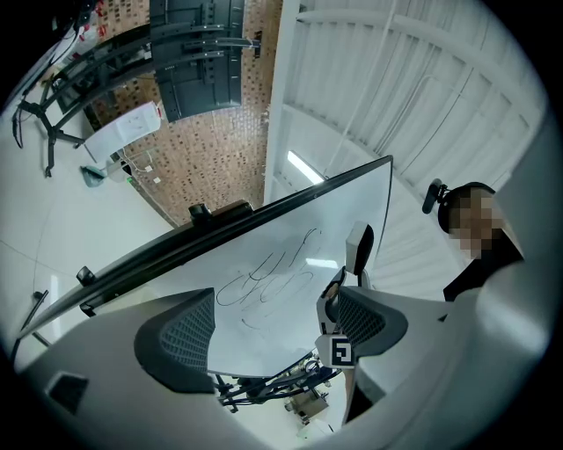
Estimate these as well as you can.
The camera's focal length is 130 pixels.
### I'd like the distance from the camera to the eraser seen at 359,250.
18.8 centimeters

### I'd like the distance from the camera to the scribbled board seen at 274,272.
23.3 centimeters

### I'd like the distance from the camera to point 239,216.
15.7 centimeters

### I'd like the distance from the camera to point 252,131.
201.1 centimeters

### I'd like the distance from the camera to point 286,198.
20.1 centimeters

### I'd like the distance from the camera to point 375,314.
4.5 centimeters

